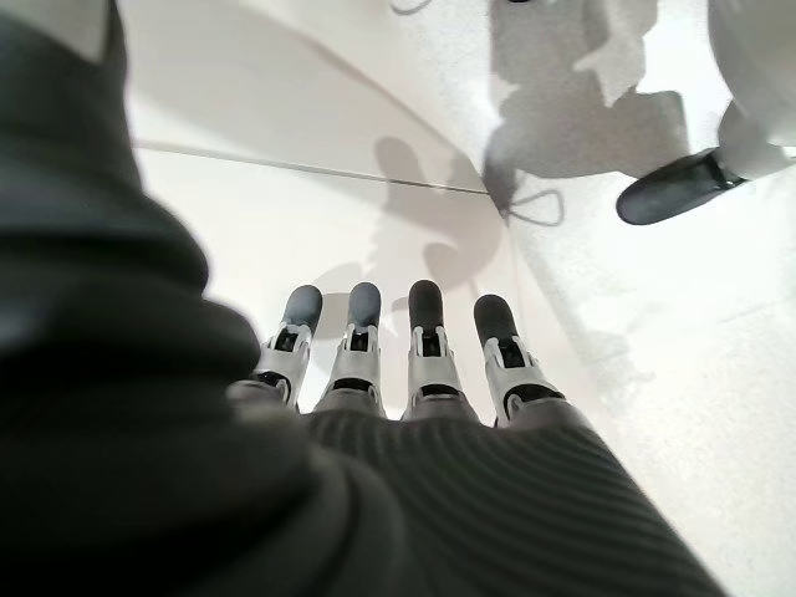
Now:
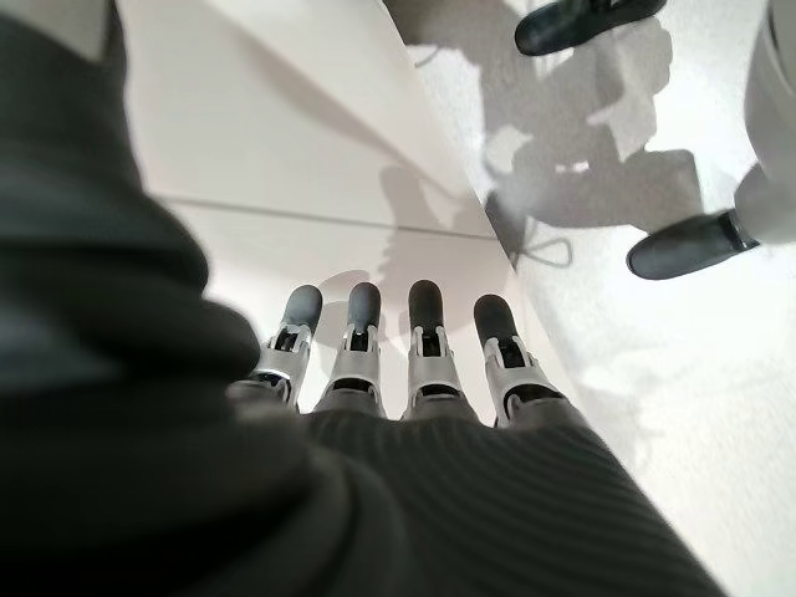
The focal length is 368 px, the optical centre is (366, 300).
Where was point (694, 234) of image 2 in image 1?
[680, 176]
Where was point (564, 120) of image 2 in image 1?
[551, 67]
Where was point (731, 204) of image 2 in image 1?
[717, 143]
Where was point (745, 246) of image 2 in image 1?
[731, 184]
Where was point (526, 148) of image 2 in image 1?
[514, 99]
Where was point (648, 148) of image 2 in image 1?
[636, 92]
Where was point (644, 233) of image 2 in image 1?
[632, 178]
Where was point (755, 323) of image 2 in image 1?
[738, 261]
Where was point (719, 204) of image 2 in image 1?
[705, 144]
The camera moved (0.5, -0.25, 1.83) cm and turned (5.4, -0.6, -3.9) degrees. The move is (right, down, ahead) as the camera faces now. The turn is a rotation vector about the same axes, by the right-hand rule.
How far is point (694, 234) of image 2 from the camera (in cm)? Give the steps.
Same point in image 1: (680, 176)
Lens distortion: small
Corrected for the turn = (680, 176) rotated by (-5.4, 0.6, 3.9) degrees = (685, 234)
Disparity in x = 685 - 694 = -9 px, too small to triangulate
Depth by eye ~ 43.2 cm
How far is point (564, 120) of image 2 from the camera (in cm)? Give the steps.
Same point in image 1: (551, 67)
Lens distortion: small
Corrected for the turn = (551, 67) rotated by (-5.4, 0.6, 3.9) degrees = (560, 124)
Disparity in x = 560 - 564 = -4 px, too small to triangulate
Depth by eye ~ 52.7 cm
